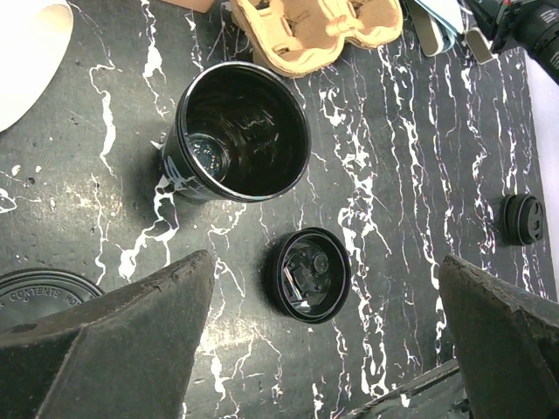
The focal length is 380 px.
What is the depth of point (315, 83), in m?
0.409
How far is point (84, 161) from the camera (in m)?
0.267
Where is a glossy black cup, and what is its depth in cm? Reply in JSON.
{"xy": [236, 148], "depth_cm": 31.2}
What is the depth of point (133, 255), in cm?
28.2
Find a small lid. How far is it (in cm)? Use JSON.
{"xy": [521, 205], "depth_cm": 61.1}
